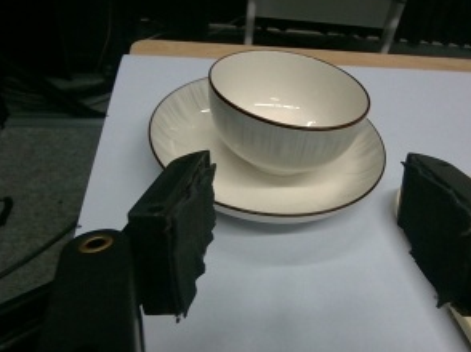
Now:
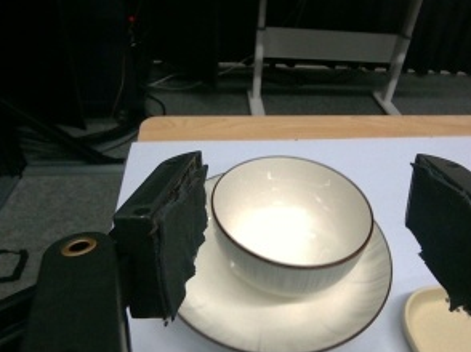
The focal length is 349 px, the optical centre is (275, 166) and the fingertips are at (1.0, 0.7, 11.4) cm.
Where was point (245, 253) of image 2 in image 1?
[243, 113]
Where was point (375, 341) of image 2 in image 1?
[368, 224]
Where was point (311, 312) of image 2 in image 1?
[305, 195]
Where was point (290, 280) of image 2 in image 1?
[288, 145]
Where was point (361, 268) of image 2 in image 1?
[353, 163]
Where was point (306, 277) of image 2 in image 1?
[304, 141]
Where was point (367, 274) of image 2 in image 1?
[359, 166]
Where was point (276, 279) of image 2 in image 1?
[273, 143]
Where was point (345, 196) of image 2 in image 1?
[342, 88]
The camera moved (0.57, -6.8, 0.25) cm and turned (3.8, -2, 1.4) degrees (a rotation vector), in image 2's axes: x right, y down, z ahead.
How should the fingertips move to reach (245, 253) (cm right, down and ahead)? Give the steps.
In image 1: (243, 113)
Lens distortion: small
Corrected for the turn = (243, 113) rotated by (-3.8, 2, -1.4) degrees = (254, 137)
Disparity in y = 137 - 253 = -116 px
Pixels from centre = 137 - 166 = -29 px
Depth = (focal length * move down - pixels from centre * move ahead) / disparity = (349 * (-6.8) - (-29) * 0.25) / (-116) = (-2373.2 - (-7.25)) / (-116) = -2365.95 / (-116) = 20.4 cm
Right of the camera = (x - centre x) * depth / focal length = (245 - 275) * 20.4 / 349 = -1.8 cm
Down from the camera = (y - centre y) * depth / focal length = (253 - 166) * 20.4 / 349 = 5.1 cm
From the fingertips = (right, down, depth) - fingertips = (-1.8, 5.1, 20.4) - (1.0, 0.7, 11.4) = (-2.8, 4.4, 9.0) cm
Would closing now pinch that exact spot? no
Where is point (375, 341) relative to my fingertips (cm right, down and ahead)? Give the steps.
In image 1: (368, 224)
Lens distortion: small
Corrected for the turn = (368, 224) rotated by (-3.8, 2, -1.4) degrees = (384, 246)
Disparity in y = 246 - 341 = -95 px
Pixels from centre = 246 - 166 = 80 px
Depth = (focal length * move down - pixels from centre * move ahead) / disparity = (349 * (-6.8) - 80 * 0.25) / (-95) = (-2373.2 - 20) / (-95) = -2393.2 / (-95) = 25.2 cm
Right of the camera: about 7.3 cm
Down from the camera: about 12.8 cm
From the fingertips = (right, down, depth) - fingertips = (7.3, 12.8, 25.2) - (1.0, 0.7, 11.4) = (6.3, 12.1, 13.8) cm
Would closing now pinch that exact spot? no
